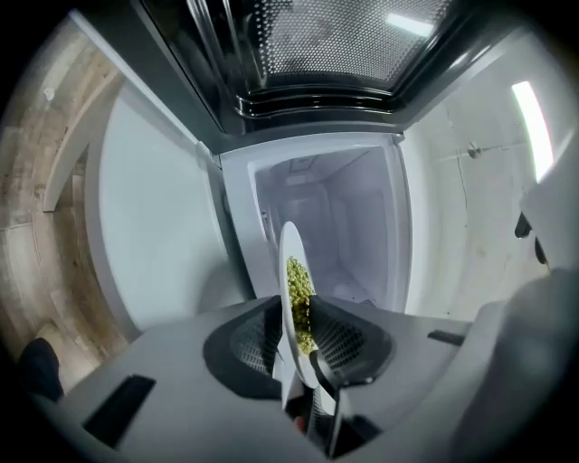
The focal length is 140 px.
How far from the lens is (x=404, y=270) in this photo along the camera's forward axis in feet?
0.575

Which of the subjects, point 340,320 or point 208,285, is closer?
point 340,320

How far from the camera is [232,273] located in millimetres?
157

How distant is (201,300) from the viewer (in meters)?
0.088

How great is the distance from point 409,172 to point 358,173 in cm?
8.8

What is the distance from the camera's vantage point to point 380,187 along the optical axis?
17.5 centimetres

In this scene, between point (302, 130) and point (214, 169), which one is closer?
point (302, 130)

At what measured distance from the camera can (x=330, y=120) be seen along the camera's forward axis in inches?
4.21

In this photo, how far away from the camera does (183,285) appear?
0.243 feet

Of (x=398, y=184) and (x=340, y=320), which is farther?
(x=398, y=184)

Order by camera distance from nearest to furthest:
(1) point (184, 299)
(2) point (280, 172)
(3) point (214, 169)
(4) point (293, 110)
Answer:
(1) point (184, 299) → (4) point (293, 110) → (3) point (214, 169) → (2) point (280, 172)

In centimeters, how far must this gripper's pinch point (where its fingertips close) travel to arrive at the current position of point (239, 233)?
9.4

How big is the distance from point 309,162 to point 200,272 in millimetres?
281

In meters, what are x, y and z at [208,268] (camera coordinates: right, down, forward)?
(-0.074, 0.033, 0.110)

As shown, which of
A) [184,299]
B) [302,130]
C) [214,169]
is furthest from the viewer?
[214,169]

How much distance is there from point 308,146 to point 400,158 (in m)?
0.131

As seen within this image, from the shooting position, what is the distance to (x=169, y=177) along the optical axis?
76mm

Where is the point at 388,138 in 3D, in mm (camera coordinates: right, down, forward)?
(130, -125, 139)

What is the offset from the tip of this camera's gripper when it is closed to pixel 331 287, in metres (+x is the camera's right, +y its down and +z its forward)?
(0.095, 0.089, 0.218)

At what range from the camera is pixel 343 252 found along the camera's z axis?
0.404 meters

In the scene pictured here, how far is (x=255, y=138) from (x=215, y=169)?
0.207 ft

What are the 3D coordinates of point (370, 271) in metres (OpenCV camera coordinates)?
(0.164, 0.083, 0.254)

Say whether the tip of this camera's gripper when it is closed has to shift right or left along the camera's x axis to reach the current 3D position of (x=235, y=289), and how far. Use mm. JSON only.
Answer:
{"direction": "left", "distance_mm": 75}

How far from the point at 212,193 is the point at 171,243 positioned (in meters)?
0.088

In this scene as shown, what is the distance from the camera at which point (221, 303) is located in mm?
114

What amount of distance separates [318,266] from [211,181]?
38.6 cm

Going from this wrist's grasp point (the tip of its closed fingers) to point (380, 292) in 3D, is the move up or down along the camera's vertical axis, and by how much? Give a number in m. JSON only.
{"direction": "down", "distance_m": 0.062}
